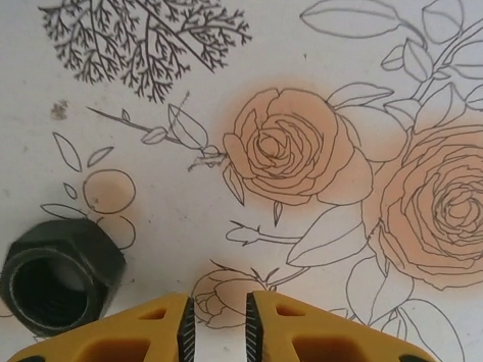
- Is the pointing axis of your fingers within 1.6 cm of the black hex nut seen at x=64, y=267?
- No.
